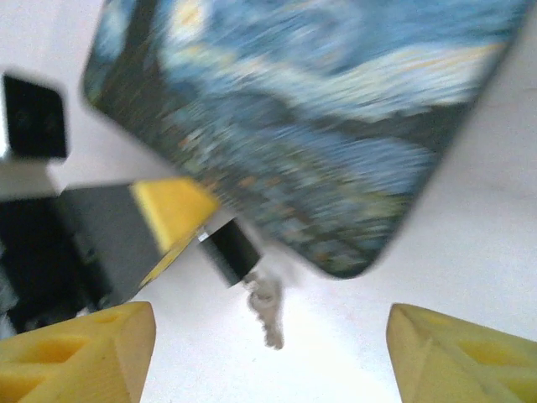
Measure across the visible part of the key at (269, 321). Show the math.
True size ~ 4.8 cm
Edge pixels: (260, 270), (274, 349)
Size in pixels = sqrt((274 - 260)**2 + (349 - 270)**2) = 80 px
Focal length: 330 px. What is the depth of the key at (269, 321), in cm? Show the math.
Depth = focal length * true size / size in pixels = 330 * 4.8 / 80 = 19.8 cm
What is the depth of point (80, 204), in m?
0.152
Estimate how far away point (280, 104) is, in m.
0.114
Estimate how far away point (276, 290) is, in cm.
19.9
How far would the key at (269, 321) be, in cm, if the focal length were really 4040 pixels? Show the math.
Depth = focal length * true size / size in pixels = 4040 * 4.8 / 80 = 242.4 cm
